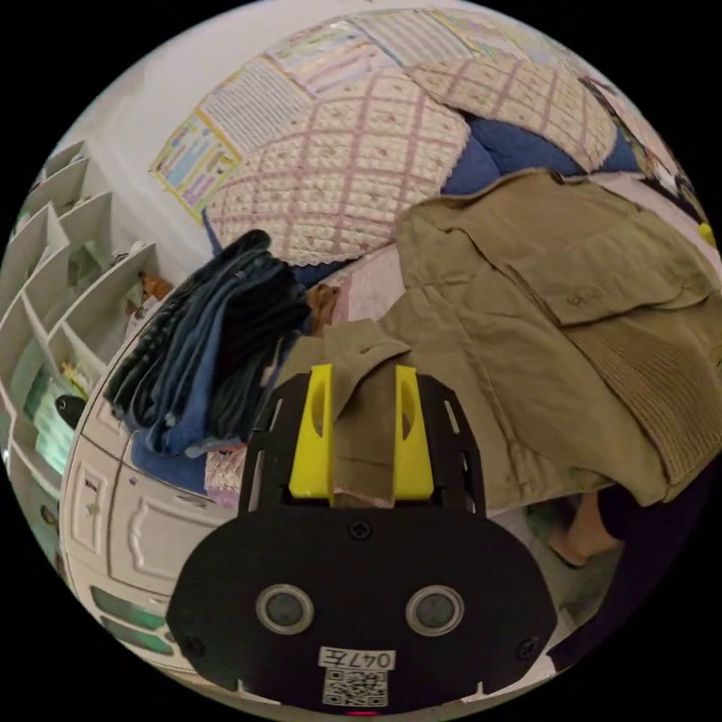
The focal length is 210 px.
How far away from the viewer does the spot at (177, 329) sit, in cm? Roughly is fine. about 38 cm
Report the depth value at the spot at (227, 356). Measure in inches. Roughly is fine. about 19 in
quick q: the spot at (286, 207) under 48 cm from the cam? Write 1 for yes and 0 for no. 0
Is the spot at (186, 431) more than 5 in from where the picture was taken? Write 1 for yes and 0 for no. 1
